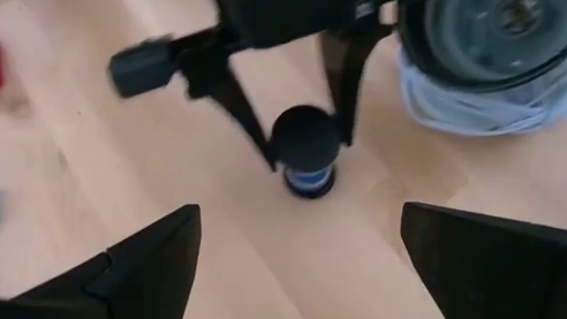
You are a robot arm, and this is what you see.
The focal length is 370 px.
The camera's distance to the spot at pixel (15,65) comes out to 15.4 in.
The spot at pixel (270,5) and the spot at pixel (484,83) differ in depth, and the closer of them is the spot at pixel (270,5).
From the viewpoint of this photo, the spot at pixel (182,141) is 14.0 in away.
From the viewpoint, the spot at pixel (48,46) is farther than the spot at pixel (220,198) by approximately 2.5 in.
Along the camera's viewing axis, the spot at pixel (218,115) is 14.3 in out.
The segment joining the spot at pixel (218,115) and the spot at pixel (270,5) has a length of 9.2 in.
